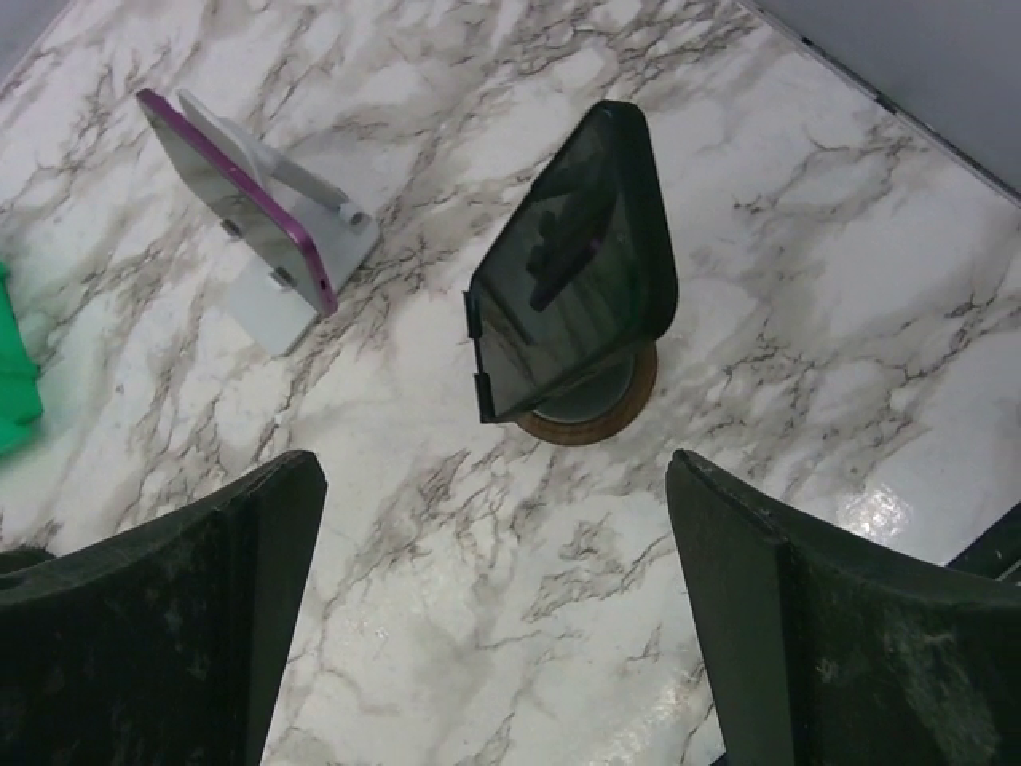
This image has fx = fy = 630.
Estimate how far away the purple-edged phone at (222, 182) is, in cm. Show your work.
Real size ~ 15.2 cm
Edge pixels: (138, 92), (337, 303)
Apparent size = sqrt((337 - 138)**2 + (303 - 92)**2) = 290 px
Depth = focal length * real size / apparent size = 630 * 15.2 / 290 = 33.0 cm
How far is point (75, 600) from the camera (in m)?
0.068
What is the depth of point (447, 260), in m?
0.386
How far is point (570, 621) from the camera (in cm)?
34.2
